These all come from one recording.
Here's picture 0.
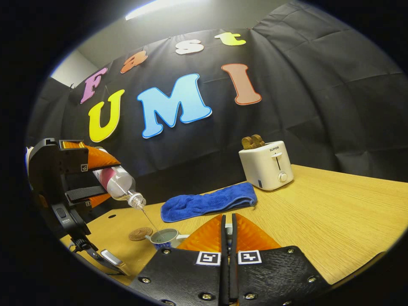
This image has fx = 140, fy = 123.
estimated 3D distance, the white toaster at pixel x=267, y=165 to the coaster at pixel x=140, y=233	47.1 centimetres.
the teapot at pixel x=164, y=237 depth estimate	19.9 centimetres.
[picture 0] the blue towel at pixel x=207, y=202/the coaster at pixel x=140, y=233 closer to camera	The coaster.
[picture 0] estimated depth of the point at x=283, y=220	21.5 centimetres.
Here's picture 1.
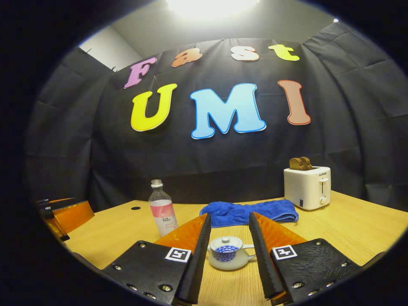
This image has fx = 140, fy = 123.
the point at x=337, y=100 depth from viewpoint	44.3 centimetres.
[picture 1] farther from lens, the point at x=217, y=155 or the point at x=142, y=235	The point at x=217, y=155.
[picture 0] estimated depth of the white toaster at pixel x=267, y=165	39.2 centimetres.
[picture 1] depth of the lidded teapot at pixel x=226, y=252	16.2 centimetres.
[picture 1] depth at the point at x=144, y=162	77.1 centimetres.
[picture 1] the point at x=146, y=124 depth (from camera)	76.8 centimetres.
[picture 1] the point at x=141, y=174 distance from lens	77.1 centimetres.
